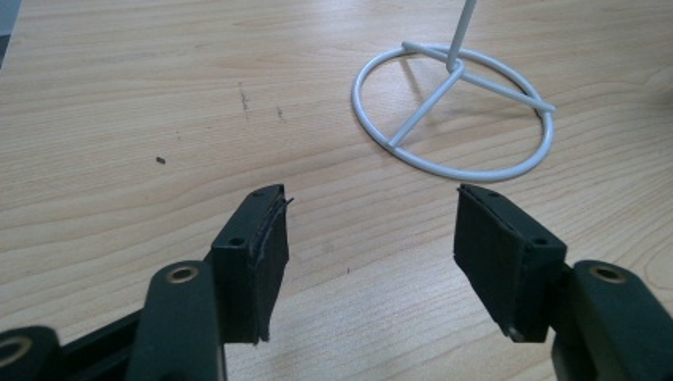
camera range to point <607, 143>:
22.9 centimetres
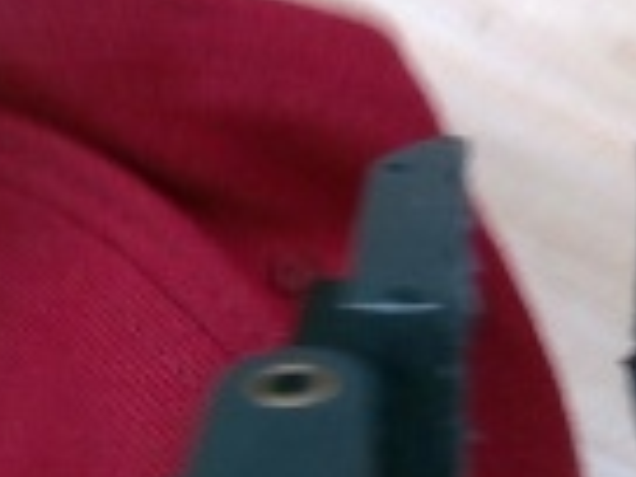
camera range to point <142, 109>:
13.4 centimetres
